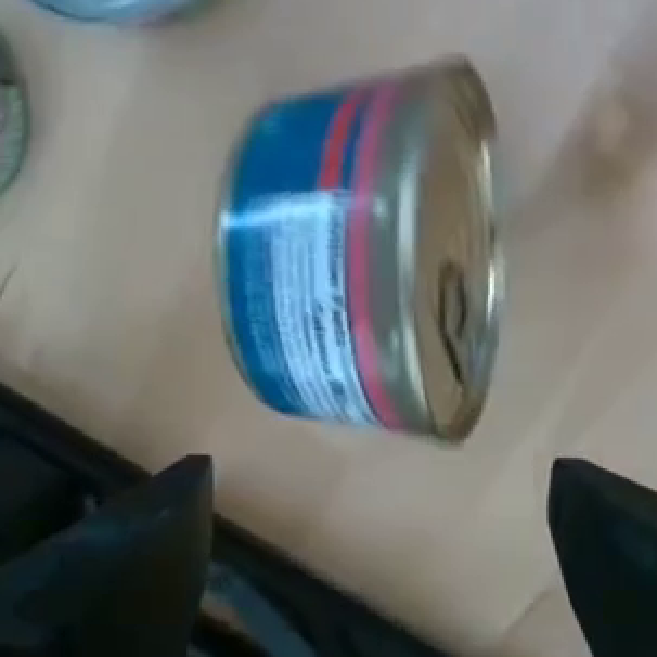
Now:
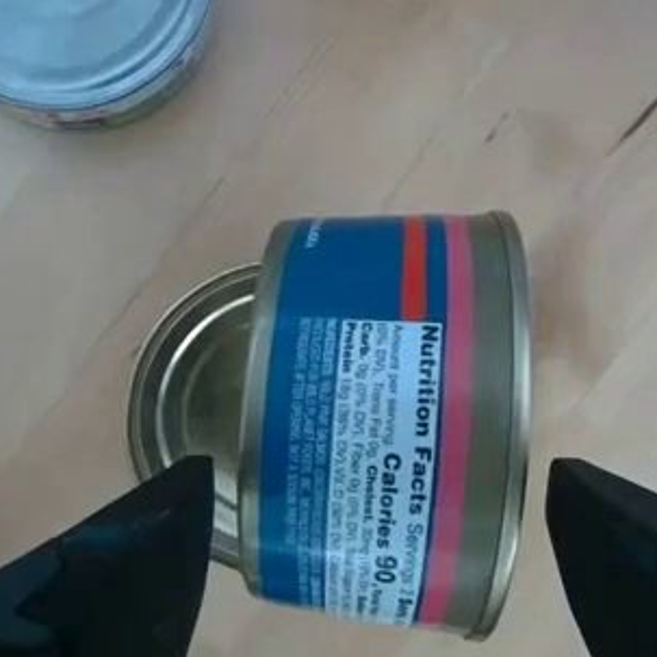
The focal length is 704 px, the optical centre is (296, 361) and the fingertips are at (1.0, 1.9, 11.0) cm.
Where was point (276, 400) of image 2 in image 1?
[234, 266]
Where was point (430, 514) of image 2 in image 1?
[351, 344]
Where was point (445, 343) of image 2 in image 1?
[350, 206]
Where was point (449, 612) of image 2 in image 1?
[397, 414]
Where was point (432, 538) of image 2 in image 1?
[358, 362]
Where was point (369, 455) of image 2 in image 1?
[301, 304]
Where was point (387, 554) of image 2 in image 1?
[332, 378]
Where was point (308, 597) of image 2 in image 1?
[299, 410]
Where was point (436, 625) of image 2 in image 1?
[402, 429]
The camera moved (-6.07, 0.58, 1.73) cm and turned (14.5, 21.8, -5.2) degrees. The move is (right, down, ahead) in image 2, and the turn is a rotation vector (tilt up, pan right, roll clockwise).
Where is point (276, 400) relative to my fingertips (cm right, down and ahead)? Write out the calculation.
Match in image 1: (234, 266)
Lens distortion: small
With the camera's turn undone = (234, 266) rotated by (-14.5, -21.8, 5.2) degrees = (-59, 427)
Disparity in x = -59 − 276 = -335 px
Pixels from centre = -59 − 296 = -355 px
Depth = (focal length × move right − pixels from centre × move ahead) / disparity = (704 × (-6.07) − (-355) × 1.73) / (-335) = (-4273.28 − (-614.15)) / (-335) = -3659.13 / (-335) = 10.9 cm
Right of the camera = (x − centre x) × depth / focal length = (276 − 296) × 10.9 / 704 = -0.3 cm
Down from the camera = (y − centre y) × depth / focal length = (400 − 361) × 10.9 / 704 = 0.6 cm
Offset = (right, down, depth) − fingertips = (-0.3, 0.6, 10.9) − (1.0, 1.9, 11.0) = (-1.3, -1.3, -0.1) cm
Is that point where the fingertips would close? maybe
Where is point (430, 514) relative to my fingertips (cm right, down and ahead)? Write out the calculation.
Match in image 1: (351, 344)
Lens distortion: small
With the camera's turn undone = (351, 344) rotated by (-14.5, -21.8, 5.2) degrees = (66, 523)
Disparity in x = 66 − 430 = -364 px
Pixels from centre = 66 − 296 = -230 px
Depth = (focal length × move right − pixels from centre × move ahead) / disparity = (704 × (-6.07) − (-230) × 1.73) / (-364) = (-4273.28 − (-397.9)) / (-364) = -3875.38 / (-364) = 10.6 cm
Right of the camera = (x − centre x) × depth / focal length = (430 − 296) × 10.6 / 704 = 2.0 cm
Down from the camera = (y − centre y) × depth / focal length = (514 − 361) × 10.6 / 704 = 2.3 cm
Offset = (right, down, depth) − fingertips = (2.0, 2.3, 10.6) − (1.0, 1.9, 11.0) = (1.0, 0.4, -0.4) cm
Is that point where the fingertips would close? yes
